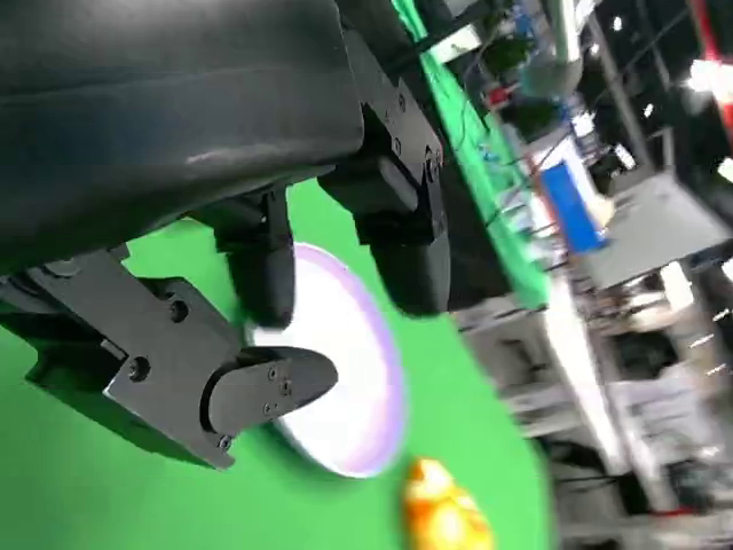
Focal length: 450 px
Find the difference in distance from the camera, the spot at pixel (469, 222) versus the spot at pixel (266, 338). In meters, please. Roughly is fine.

0.69 m

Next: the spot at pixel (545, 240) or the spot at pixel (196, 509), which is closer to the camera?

The spot at pixel (196, 509)

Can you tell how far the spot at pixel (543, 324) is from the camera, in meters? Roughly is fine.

1.08 m

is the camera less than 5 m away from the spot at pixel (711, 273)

Yes

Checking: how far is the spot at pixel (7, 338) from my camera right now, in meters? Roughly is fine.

0.20 m

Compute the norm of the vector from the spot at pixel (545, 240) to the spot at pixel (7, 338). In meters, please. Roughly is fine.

1.11 m

